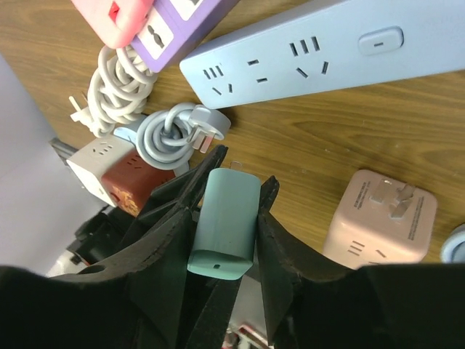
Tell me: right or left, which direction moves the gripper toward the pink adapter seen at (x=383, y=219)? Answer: right
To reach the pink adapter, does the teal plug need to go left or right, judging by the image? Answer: right
